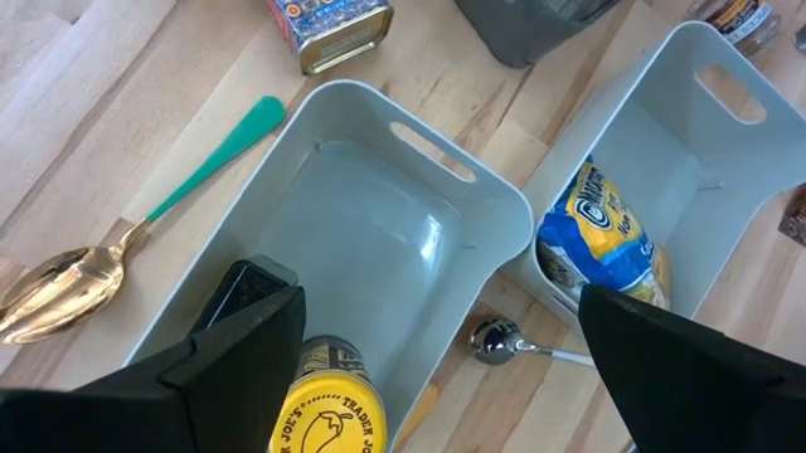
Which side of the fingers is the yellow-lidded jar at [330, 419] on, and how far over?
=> 4.2 cm left.
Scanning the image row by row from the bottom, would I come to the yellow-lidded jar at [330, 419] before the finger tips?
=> Yes.
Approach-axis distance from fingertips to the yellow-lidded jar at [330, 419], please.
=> About 3.4 cm.
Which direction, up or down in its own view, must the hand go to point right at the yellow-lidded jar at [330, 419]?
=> Down.
